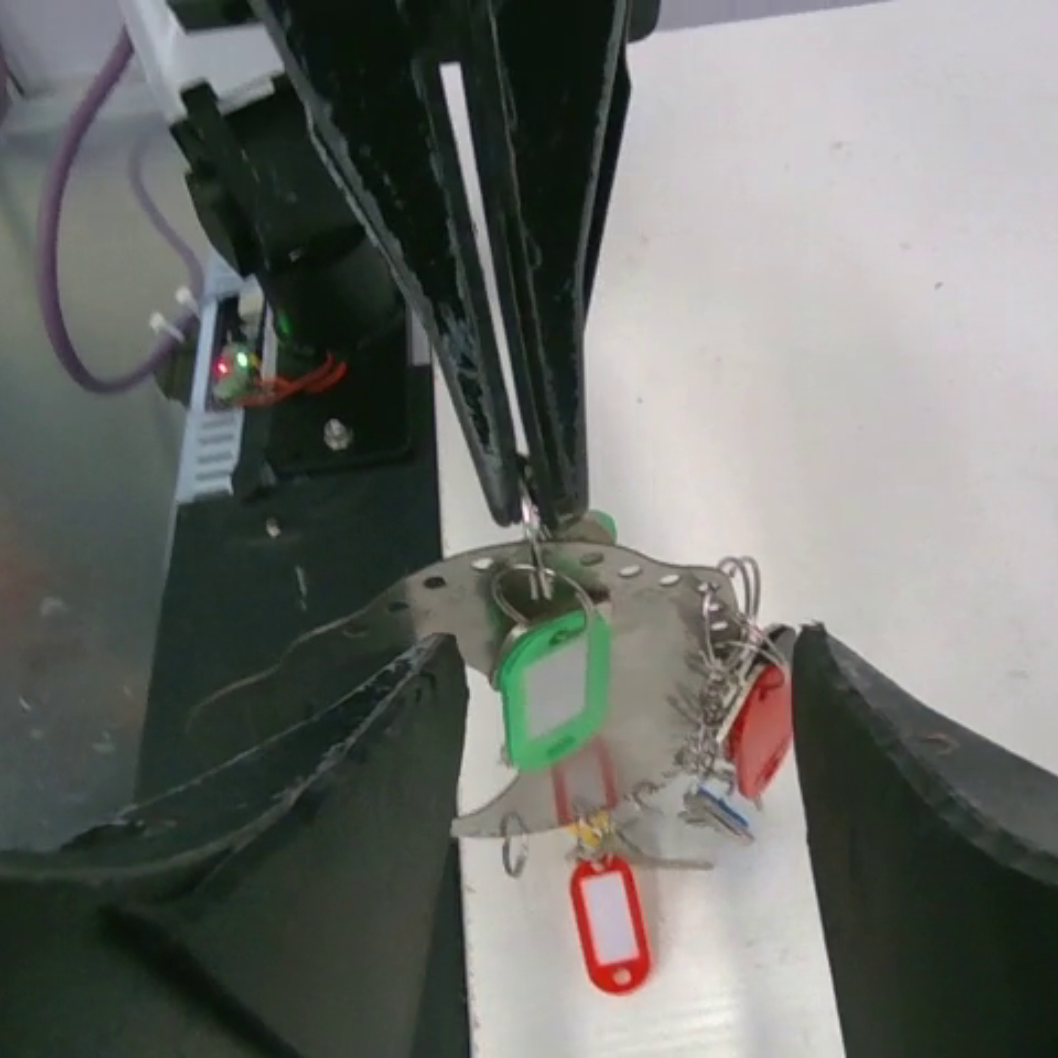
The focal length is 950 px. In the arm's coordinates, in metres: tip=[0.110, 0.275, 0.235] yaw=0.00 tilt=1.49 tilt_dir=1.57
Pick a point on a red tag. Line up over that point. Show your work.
Red tag: at (605, 902)
Where the gripper would land: (676, 950)
Offset right in the picture: about -0.023 m
Offset up in the picture: about 0.013 m
Picture right, in the arm's axes = (cos(yaw), sin(yaw)) = (cos(0.00), sin(0.00)) = (1.000, 0.000)
Picture up, in the arm's axes = (-sin(yaw), cos(yaw)) = (0.000, 1.000)
Move = offset right * picture right + offset up * picture up = -0.023 * (1.000, 0.000) + 0.013 * (0.000, 1.000) = (-0.023, 0.013) m
Target = tip + move = (0.110, 0.275) + (-0.023, 0.013) = (0.087, 0.288) m
Length of the move = sqrt((-0.023)^2 + 0.013^2) = 0.026 m
Lined up before the move (within 0.02 m)? 0.026 >= 0.02, so no
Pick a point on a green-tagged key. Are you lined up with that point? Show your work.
Green-tagged key: at (554, 671)
Where the gripper would land: (676, 950)
Offset right in the picture: about -0.014 m
Offset up in the picture: about 0.007 m
Picture right, in the arm's axes = (cos(yaw), sin(yaw)) = (cos(0.00), sin(0.00)) = (1.000, 0.000)
Picture up, in the arm's axes = (-sin(yaw), cos(yaw)) = (0.000, 1.000)
Move = offset right * picture right + offset up * picture up = -0.014 * (1.000, 0.000) + 0.007 * (0.000, 1.000) = (-0.014, 0.007) m
Target = tip + move = (0.110, 0.275) + (-0.014, 0.007) = (0.096, 0.282) m
Length of the move = sqrt((-0.014)^2 + 0.007^2) = 0.016 m
Lined up (within 0.02 m)? 0.016 < 0.02, so yes
